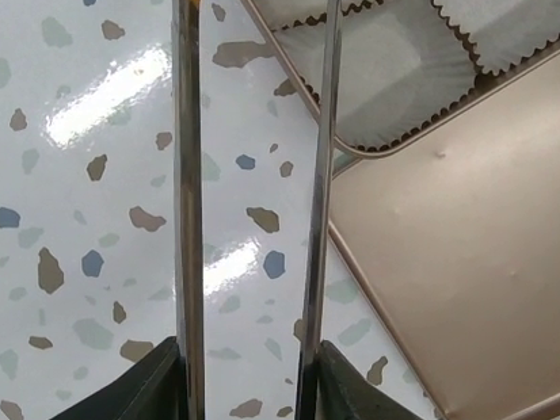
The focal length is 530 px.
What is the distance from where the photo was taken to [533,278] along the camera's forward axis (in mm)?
280

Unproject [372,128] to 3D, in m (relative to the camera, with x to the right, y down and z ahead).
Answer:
(0.043, -0.038, 0.253)

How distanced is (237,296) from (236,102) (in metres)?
0.103

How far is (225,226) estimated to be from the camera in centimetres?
28.1

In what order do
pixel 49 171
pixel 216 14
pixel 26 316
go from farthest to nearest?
1. pixel 26 316
2. pixel 49 171
3. pixel 216 14

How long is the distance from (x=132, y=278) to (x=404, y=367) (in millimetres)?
163

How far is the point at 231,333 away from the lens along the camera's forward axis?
0.971 ft

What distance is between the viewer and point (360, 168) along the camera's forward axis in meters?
0.269

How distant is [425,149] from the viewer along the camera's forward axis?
26.6cm

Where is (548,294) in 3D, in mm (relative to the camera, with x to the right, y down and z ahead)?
(145, 46, 281)

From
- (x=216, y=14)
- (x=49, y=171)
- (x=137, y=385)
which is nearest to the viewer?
(x=137, y=385)

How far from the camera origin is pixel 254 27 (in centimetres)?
25.7

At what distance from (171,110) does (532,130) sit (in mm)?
177

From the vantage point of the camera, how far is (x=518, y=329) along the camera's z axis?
11.30 inches

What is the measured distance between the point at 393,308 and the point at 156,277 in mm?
132

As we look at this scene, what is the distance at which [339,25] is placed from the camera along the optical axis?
0.232 m

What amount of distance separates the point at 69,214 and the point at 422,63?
7.64 inches

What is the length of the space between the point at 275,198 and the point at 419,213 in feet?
0.244

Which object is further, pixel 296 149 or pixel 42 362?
pixel 42 362

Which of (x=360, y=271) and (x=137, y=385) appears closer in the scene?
(x=137, y=385)

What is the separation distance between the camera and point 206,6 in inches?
10.04

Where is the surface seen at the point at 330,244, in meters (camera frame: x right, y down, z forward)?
(0.027, 0.019, 0.281)

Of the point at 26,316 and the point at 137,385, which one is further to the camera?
the point at 26,316
